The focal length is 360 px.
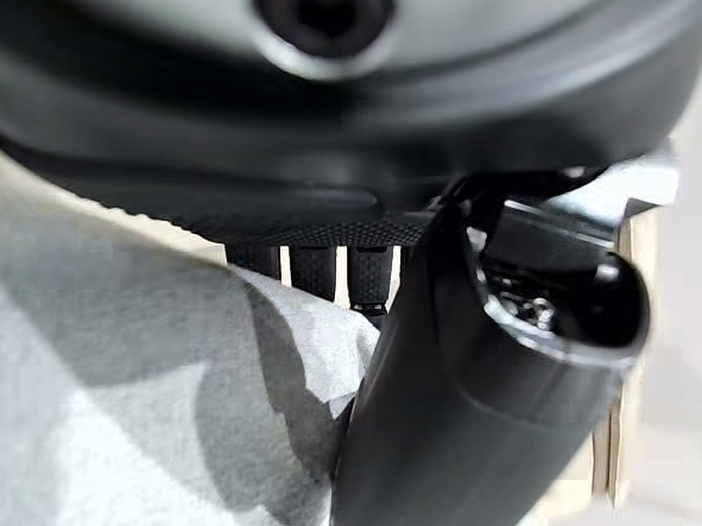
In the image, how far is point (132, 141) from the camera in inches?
2.47

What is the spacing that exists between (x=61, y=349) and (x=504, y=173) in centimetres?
10.5

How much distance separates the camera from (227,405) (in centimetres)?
10.0

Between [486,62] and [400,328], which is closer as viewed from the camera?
[486,62]

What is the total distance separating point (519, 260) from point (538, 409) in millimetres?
26

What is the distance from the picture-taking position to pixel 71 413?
0.079 metres

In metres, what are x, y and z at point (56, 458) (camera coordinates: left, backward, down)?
(0.060, -0.072, 0.040)

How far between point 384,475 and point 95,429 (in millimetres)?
71

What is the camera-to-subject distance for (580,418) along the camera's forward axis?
0.063 metres

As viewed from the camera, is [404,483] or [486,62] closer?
[486,62]

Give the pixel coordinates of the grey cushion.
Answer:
(115,425)

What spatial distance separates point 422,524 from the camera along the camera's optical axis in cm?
8.8

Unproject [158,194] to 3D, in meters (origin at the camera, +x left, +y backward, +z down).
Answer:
(0.038, -0.073, -0.014)

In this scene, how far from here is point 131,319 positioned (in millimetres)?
97

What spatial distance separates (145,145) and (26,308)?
0.056m

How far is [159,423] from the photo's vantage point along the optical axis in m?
0.093

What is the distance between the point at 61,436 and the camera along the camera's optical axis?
0.074 meters
